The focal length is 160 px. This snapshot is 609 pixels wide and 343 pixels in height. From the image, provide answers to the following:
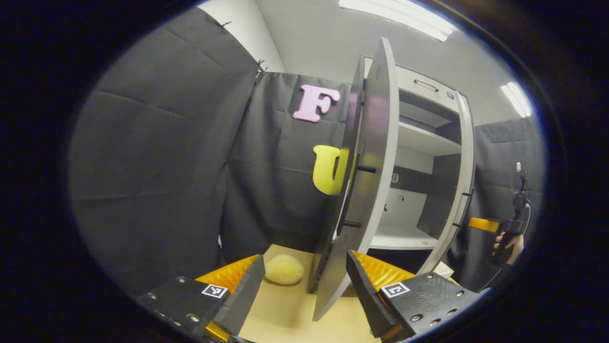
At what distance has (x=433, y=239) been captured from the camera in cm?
48.8

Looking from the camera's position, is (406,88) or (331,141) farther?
(331,141)

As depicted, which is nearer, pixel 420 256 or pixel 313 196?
pixel 420 256

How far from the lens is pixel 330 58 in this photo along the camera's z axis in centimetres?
221.8

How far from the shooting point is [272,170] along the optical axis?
99.1 centimetres

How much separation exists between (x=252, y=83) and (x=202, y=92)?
531mm

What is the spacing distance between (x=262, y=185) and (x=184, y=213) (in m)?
0.524

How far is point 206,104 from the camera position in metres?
0.706

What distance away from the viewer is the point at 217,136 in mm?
858

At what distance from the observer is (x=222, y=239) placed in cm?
95.9

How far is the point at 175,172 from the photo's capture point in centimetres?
58.8

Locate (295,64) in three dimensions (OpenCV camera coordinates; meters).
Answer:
(-0.175, -2.548, 2.658)

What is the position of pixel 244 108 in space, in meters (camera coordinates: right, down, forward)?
(-0.433, -0.521, 1.018)

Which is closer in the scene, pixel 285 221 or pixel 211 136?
pixel 211 136

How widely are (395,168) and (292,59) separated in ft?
10.419

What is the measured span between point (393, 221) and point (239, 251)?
1031 mm

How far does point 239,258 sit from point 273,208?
55.5 centimetres

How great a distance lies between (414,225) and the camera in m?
0.677

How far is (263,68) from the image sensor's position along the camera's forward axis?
1.150 meters

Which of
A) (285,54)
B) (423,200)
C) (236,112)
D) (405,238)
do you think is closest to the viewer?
(405,238)

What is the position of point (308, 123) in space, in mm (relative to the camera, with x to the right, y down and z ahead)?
(27, -365, 1026)

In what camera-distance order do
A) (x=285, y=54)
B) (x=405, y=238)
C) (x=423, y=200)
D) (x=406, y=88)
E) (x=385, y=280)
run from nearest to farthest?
(x=385, y=280), (x=406, y=88), (x=405, y=238), (x=423, y=200), (x=285, y=54)

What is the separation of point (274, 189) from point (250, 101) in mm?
752
